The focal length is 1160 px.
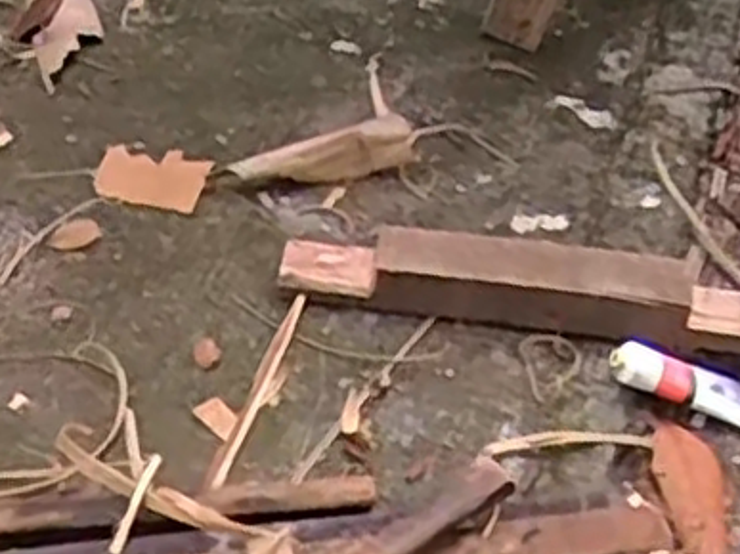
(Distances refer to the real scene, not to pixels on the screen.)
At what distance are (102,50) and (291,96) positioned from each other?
19.4cm

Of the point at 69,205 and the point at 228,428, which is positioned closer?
the point at 228,428

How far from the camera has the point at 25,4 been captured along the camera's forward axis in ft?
3.854

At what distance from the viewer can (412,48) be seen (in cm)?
119.8

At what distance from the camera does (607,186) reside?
109.6cm

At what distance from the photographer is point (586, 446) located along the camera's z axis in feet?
2.915

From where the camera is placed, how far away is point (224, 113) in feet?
3.593

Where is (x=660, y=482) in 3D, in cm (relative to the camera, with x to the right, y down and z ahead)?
(22.4, 15.8, 90.0)

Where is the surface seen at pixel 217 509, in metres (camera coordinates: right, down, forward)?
(-0.100, 0.152, 0.763)

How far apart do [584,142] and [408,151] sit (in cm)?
19.4

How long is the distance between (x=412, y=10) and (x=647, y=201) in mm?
334

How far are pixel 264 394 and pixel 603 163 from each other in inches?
16.92

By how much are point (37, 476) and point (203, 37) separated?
20.54 inches

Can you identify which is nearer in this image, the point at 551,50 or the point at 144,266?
the point at 144,266

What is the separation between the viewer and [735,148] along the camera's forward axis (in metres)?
1.196

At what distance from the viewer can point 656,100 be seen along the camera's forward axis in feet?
3.885

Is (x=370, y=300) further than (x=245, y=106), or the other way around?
(x=245, y=106)

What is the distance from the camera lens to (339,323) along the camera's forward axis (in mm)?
948

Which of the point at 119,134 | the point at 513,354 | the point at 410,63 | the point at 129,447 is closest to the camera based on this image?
the point at 129,447

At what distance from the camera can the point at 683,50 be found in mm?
1241

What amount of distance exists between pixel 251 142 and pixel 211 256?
148 millimetres

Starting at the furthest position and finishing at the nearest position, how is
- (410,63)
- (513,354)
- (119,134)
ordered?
1. (410,63)
2. (119,134)
3. (513,354)

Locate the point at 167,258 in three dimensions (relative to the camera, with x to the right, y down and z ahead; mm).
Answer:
(-171, -15, 976)
